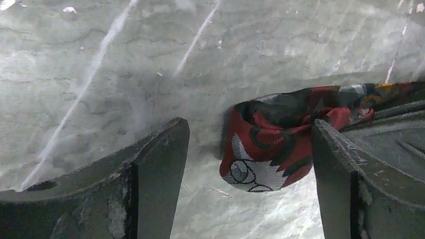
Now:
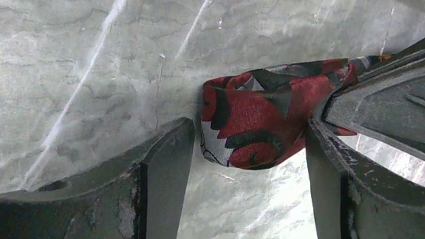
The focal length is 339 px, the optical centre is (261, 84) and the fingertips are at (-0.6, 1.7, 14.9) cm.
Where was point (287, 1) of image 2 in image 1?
[291, 21]
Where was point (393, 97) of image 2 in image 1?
[386, 140]
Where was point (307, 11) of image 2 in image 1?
[311, 30]
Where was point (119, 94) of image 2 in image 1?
[115, 111]
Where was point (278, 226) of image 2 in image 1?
out of view
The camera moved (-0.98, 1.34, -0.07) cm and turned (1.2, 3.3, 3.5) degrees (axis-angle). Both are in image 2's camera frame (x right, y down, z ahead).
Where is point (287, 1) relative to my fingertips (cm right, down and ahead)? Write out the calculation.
Match in image 1: (291, 21)
Lens distortion: small
With the camera's turn undone = (291, 21) rotated by (-1.2, -3.3, -3.5) degrees = (268, 27)
Parallax in y = 27 - 1 = 26 px
Pixels from centre = 27 - 84 = -57 px
Depth = (focal length · move down - pixels from centre · move ahead) / parallax = (339 · 1.34 - (-57) · (-0.07)) / 26 = (454.26 - 3.99) / 26 = 450.27 / 26 = 17.3 cm
Right of the camera = (x - centre x) · depth / focal length = (287 - 261) · 17.3 / 339 = 1.3 cm
Down from the camera = (y - centre y) · depth / focal length = (1 - 84) · 17.3 / 339 = -4.2 cm
From the fingertips = (right, down, depth) - fingertips = (1.3, -4.2, 17.3) - (-0.6, 1.7, 14.9) = (1.9, -5.9, 2.4) cm
Between the fingers? no
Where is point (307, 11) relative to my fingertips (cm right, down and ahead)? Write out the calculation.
Match in image 1: (311, 30)
Lens distortion: small
With the camera's turn undone = (311, 30) rotated by (-1.2, -3.3, -3.5) degrees = (288, 35)
Parallax in y = 35 - 11 = 24 px
Pixels from centre = 35 - 84 = -49 px
Depth = (focal length · move down - pixels from centre · move ahead) / parallax = (339 · 1.34 - (-49) · (-0.07)) / 24 = (454.26 - 3.43) / 24 = 450.83 / 24 = 18.8 cm
Right of the camera = (x - centre x) · depth / focal length = (307 - 261) · 18.8 / 339 = 2.6 cm
Down from the camera = (y - centre y) · depth / focal length = (11 - 84) · 18.8 / 339 = -4.0 cm
From the fingertips = (right, down, depth) - fingertips = (2.6, -4.0, 18.8) - (-0.6, 1.7, 14.9) = (3.2, -5.7, 3.9) cm
Between the fingers? no
